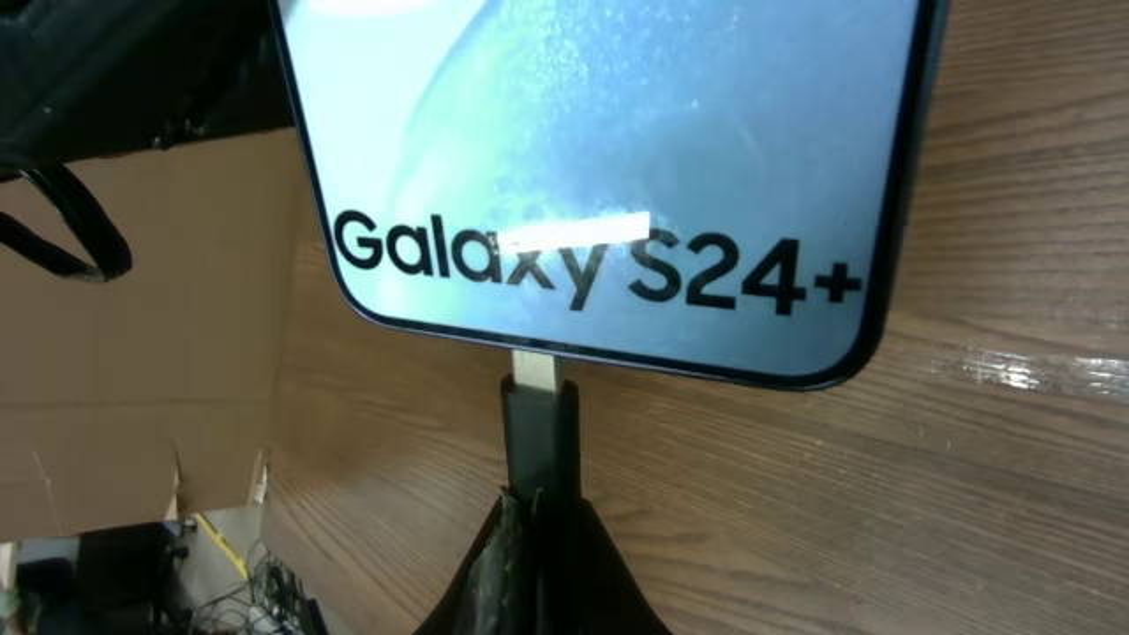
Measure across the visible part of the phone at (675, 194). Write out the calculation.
Actual span ≈ 7.4 cm
Edges: (316, 194), (909, 194)
Span in the image = 909 - 316 = 593 px
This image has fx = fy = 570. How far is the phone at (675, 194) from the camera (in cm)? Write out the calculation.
Distance = focal length × actual span / span in the image = 570 × 7.4 / 593 = 7.1 cm
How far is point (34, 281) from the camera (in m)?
0.57
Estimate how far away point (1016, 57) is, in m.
0.29
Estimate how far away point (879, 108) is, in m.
0.06
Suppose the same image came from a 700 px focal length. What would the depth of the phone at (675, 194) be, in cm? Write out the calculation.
Distance = focal length × actual span / span in the image = 700 × 7.4 / 593 = 8.7 cm
